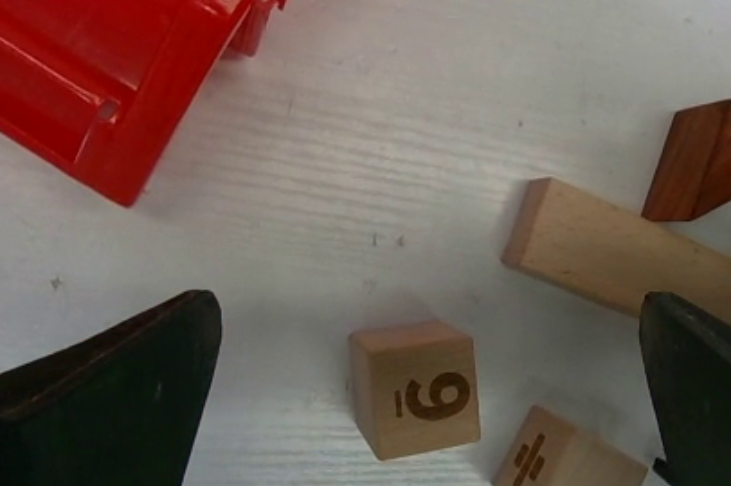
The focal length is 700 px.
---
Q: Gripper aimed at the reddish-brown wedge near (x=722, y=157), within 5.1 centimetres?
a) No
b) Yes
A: a) No
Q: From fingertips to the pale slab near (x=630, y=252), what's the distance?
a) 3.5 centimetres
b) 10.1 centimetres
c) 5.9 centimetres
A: b) 10.1 centimetres
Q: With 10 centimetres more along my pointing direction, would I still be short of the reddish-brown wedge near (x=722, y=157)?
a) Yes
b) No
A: b) No
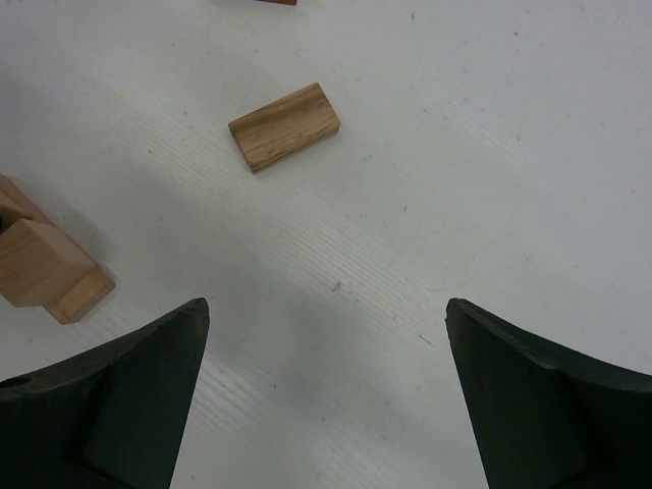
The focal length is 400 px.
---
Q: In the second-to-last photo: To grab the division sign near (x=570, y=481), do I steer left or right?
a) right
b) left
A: a) right
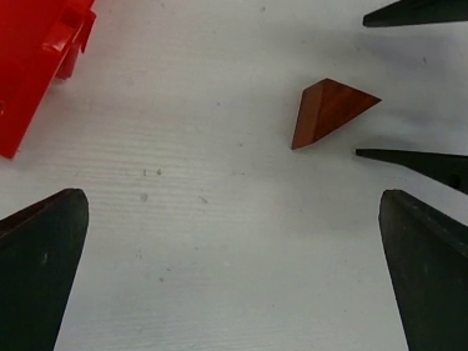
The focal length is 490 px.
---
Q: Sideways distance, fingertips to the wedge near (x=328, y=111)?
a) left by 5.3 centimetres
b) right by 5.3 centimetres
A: b) right by 5.3 centimetres
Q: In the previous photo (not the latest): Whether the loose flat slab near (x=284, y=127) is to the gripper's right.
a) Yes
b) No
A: b) No
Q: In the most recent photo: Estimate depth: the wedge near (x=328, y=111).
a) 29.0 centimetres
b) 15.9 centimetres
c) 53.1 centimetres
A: a) 29.0 centimetres
